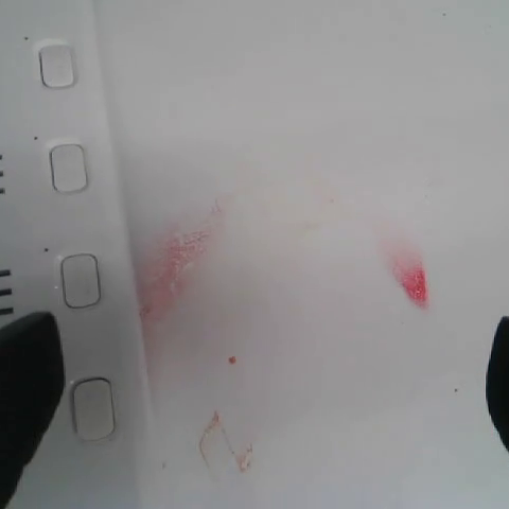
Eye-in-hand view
**Question:** If this photo were rotated 180 degrees, would the red stain seen at (410, 280) end up to the left or right of the power strip seen at (5, 212)?
**Answer:** left

**Question:** Would a rightward sideways sweep of the gripper, in the camera's view, be the direction that could clip the red stain seen at (410, 280)?
**Answer:** yes

